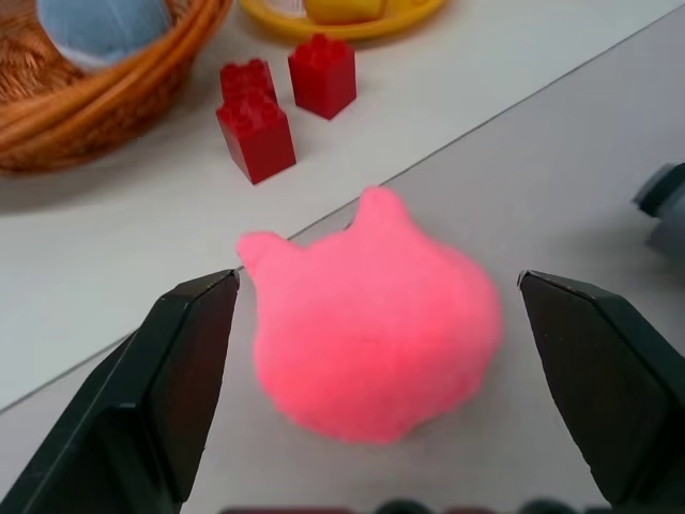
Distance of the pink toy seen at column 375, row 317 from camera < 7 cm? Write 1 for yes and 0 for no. 0
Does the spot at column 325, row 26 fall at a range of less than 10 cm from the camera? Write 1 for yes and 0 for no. 0
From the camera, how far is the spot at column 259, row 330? 15.0 cm
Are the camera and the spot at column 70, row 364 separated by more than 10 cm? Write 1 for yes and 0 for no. 1
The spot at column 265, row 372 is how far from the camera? 14.4 cm
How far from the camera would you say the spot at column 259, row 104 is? 23.2 cm
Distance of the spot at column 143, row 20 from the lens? 26.4 cm
